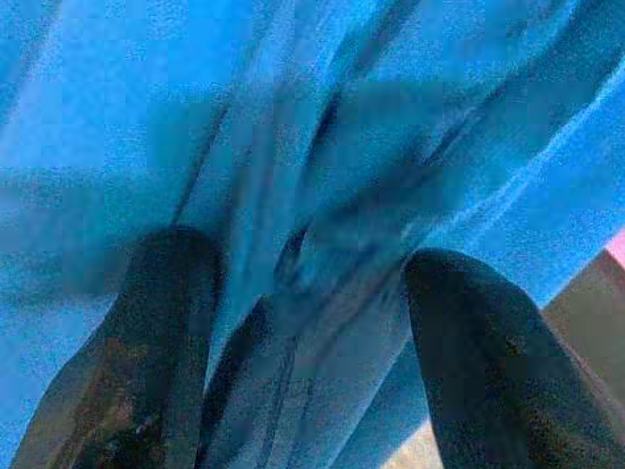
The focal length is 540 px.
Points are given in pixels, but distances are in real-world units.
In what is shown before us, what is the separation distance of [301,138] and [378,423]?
0.215 ft

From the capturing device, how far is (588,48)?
91 millimetres

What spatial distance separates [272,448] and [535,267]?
0.216ft

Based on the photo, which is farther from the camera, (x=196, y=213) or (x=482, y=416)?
(x=196, y=213)

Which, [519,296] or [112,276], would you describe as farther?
[112,276]

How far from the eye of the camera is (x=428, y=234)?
0.326ft

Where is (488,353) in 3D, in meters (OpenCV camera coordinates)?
(0.023, 0.015, 0.071)

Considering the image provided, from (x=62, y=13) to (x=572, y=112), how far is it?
0.284 ft

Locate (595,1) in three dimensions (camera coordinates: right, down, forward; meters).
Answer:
(0.046, -0.038, 0.089)

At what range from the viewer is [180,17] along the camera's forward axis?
0.281 ft

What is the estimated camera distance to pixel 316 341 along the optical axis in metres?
0.106

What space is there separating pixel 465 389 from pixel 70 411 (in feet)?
0.167

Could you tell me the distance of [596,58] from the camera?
9.1 cm

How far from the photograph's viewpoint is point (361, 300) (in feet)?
0.340

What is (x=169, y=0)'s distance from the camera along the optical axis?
0.084 meters

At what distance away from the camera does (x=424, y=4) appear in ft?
0.284

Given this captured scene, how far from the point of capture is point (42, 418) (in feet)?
0.193

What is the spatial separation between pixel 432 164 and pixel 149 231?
5.3cm

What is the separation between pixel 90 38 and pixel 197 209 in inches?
1.35

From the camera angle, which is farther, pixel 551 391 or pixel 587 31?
pixel 587 31

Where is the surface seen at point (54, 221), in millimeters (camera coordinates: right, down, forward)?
(-47, -2, 94)
